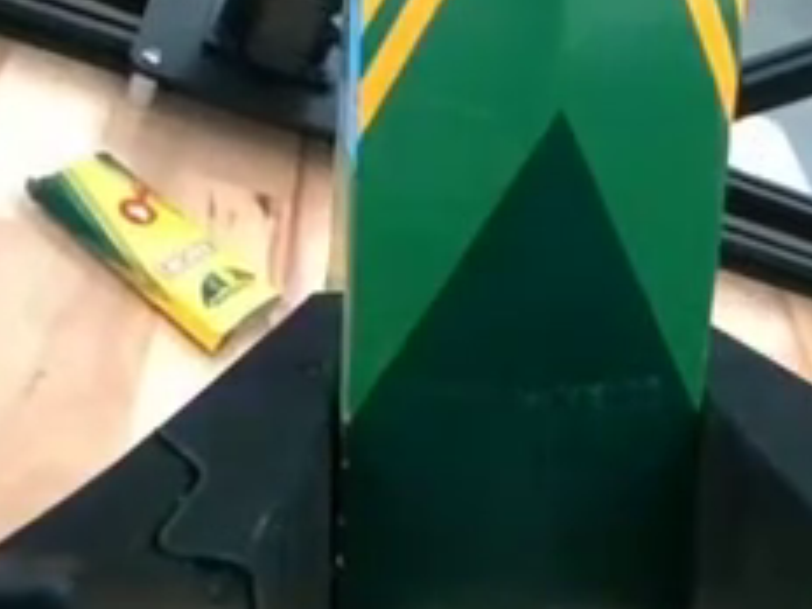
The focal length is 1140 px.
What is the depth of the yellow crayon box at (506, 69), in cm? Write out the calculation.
True size ≈ 2.7 cm
Endpoints: (353, 61), (737, 83)
Size in pixels = √((737 - 353)² + (83 - 61)²) = 385 px
Depth = focal length × true size / size in pixels = 1140 × 2.7 / 385 = 8.0 cm
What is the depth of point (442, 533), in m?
0.084
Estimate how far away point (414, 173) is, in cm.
8.1
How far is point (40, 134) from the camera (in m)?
0.477
